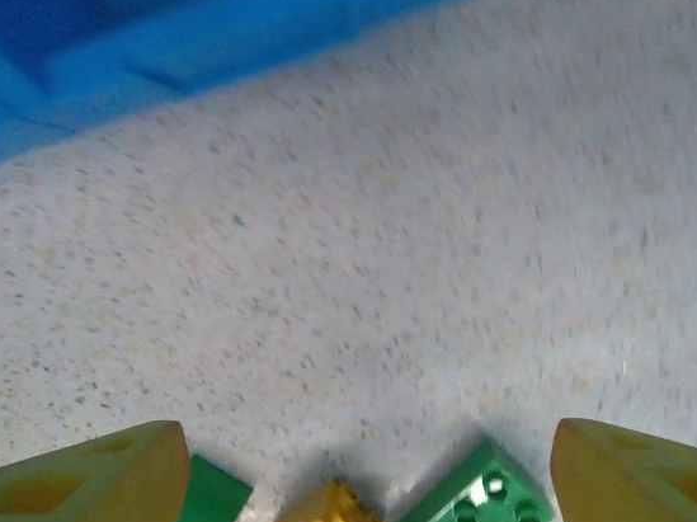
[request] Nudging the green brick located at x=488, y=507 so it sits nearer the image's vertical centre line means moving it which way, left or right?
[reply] Left.
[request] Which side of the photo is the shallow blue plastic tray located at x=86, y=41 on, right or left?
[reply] Left.
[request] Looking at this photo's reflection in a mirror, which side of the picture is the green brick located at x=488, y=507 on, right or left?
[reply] Left.
